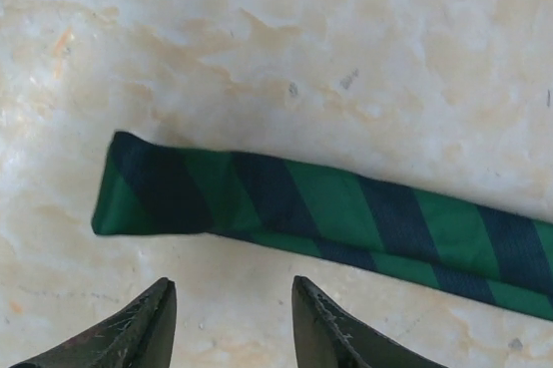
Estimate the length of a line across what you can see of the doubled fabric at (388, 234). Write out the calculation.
Actual size ≈ 4.1 cm
Edges: (381, 273), (399, 185)
Apparent size = √((399 − 381)² + (273 − 185)²) = 90 px
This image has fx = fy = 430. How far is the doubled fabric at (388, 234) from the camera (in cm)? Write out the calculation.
Depth = focal length × actual size / apparent size = 430 × 4.1 / 90 = 19.6 cm
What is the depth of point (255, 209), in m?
0.191
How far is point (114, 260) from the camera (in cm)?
20.8
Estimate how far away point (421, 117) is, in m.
0.195
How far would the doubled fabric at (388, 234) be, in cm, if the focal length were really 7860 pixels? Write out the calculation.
Depth = focal length × actual size / apparent size = 7860 × 4.1 / 90 = 358.1 cm
